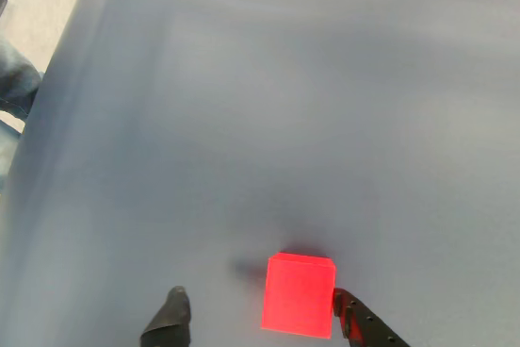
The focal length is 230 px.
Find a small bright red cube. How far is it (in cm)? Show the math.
Position in the image: (288, 316)
Endpoints: (266, 291), (331, 298)
Size in pixels = √((331 - 266)² + (298 - 291)²) = 65 px
Actual size ≈ 3.3 cm
Depth = focal length · actual size / size in pixels = 230 · 3.3 / 65 = 11.7 cm
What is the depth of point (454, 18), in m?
0.164
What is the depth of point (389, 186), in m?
0.157
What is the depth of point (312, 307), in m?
0.115
